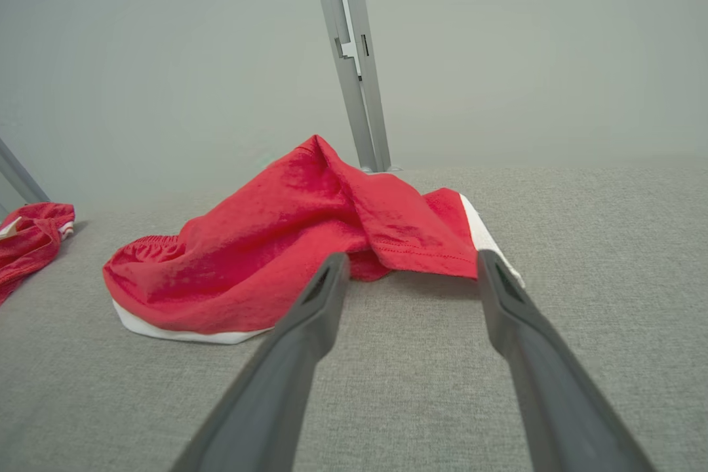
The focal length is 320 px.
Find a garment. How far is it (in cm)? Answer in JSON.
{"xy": [204, 284], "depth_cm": 23.9}
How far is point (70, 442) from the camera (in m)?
0.188
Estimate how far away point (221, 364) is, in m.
0.215
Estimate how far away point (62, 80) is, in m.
0.705
